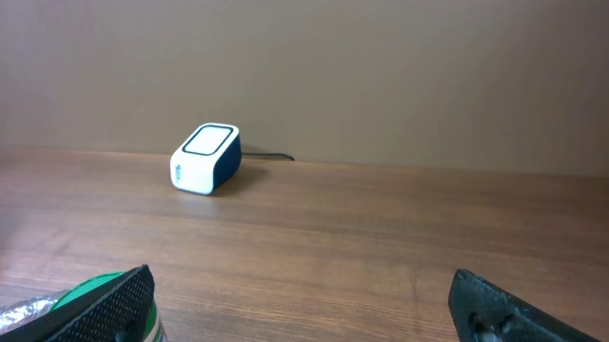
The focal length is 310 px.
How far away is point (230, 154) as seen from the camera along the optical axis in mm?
543

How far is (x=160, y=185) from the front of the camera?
557 millimetres

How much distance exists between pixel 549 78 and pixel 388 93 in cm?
26.0

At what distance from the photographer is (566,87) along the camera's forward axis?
20.05 inches

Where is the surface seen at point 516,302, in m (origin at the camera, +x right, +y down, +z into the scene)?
(0.049, 0.031, 0.070)

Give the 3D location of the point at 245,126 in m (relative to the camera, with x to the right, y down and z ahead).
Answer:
(-0.115, -0.089, 0.636)

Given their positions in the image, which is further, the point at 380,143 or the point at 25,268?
the point at 380,143

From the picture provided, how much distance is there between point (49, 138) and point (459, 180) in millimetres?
910

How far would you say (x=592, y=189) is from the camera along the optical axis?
52.2 centimetres

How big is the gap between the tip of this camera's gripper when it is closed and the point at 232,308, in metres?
0.251

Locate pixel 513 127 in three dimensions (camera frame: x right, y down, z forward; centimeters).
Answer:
(38.1, -7.6, 55.1)

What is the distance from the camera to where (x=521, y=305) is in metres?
0.069

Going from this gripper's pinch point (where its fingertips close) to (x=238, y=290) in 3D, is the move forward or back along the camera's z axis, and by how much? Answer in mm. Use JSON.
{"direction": "forward", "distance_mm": 239}

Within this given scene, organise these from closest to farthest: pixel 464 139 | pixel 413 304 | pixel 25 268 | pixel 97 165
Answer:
1. pixel 413 304
2. pixel 25 268
3. pixel 464 139
4. pixel 97 165

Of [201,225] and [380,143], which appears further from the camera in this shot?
[380,143]

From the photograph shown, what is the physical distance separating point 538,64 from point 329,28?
0.348 metres

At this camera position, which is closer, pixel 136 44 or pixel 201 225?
pixel 201 225

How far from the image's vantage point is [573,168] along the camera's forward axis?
1.857 ft

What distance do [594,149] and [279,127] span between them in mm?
575

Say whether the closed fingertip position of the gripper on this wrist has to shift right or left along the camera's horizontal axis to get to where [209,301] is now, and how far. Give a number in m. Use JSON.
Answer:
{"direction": "left", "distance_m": 0.095}

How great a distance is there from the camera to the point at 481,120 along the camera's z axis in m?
0.554

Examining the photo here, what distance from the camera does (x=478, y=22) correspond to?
1.599 ft

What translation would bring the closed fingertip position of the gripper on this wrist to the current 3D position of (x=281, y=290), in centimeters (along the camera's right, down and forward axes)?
(-2.2, 9.5, 23.8)

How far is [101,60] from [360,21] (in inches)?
20.26

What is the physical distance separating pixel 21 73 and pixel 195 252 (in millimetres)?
626

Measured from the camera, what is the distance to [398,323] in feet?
0.960

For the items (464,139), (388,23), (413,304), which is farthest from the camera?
(464,139)
